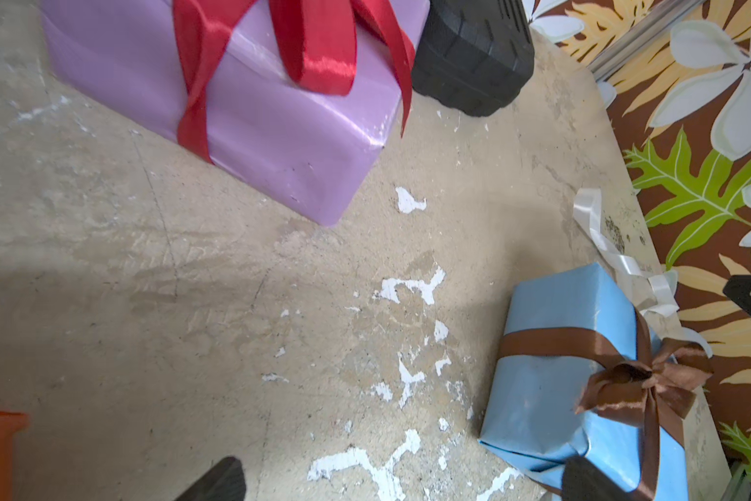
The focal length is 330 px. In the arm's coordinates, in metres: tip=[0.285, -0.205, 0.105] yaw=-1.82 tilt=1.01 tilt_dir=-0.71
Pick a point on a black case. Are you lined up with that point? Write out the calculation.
Black case: at (474, 64)
Going straight down, the gripper lands at: (303, 459)
Gap right in the picture ~ 0.092 m
Gap up in the picture ~ 0.278 m
Picture right, in the arm's axes = (cos(yaw), sin(yaw)) = (cos(-1.82), sin(-1.82)) = (-0.247, -0.969)
Picture up, in the arm's axes = (-sin(yaw), cos(yaw)) = (0.969, -0.247)
Move = gap right * picture right + gap up * picture up = 0.092 * (-0.247, -0.969) + 0.278 * (0.969, -0.247) = (0.247, -0.158) m
New position = tip + move = (0.285, -0.205) + (0.247, -0.158) = (0.532, -0.363) m
Distance to move = sqrt(0.247**2 + (-0.158)**2) = 0.293 m
Lined up (within 0.02 m)? 0.293 >= 0.02, so no
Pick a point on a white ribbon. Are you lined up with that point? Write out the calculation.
White ribbon: at (588, 204)
Going straight down, the gripper lands at: (303, 459)
Gap right in the picture ~ 0.324 m
Gap up in the picture ~ 0.260 m
Picture right, in the arm's axes = (cos(yaw), sin(yaw)) = (cos(-1.82), sin(-1.82)) = (-0.247, -0.969)
Picture up, in the arm's axes = (-sin(yaw), cos(yaw)) = (0.969, -0.247)
Move = gap right * picture right + gap up * picture up = 0.324 * (-0.247, -0.969) + 0.260 * (0.969, -0.247) = (0.172, -0.378) m
New position = tip + move = (0.285, -0.205) + (0.172, -0.378) = (0.457, -0.583) m
Distance to move = sqrt(0.172**2 + (-0.378)**2) = 0.415 m
Lined up (within 0.02 m)? 0.415 >= 0.02, so no
